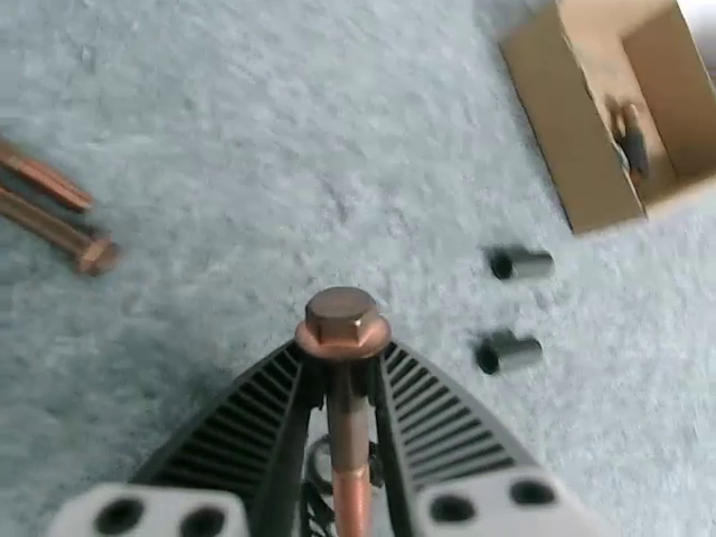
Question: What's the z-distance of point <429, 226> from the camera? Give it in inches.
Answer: It's roughly 11.5 inches from the lens.

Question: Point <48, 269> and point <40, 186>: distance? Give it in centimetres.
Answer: That's roughly 3.2 centimetres.

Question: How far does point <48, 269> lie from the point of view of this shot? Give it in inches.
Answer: I'd say 7.7 inches.

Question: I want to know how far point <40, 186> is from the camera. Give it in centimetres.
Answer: Somewhere near 19.7 centimetres.

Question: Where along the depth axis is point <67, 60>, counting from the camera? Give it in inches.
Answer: Depth: 8.6 inches.

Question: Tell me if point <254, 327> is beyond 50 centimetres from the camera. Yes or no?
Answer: No

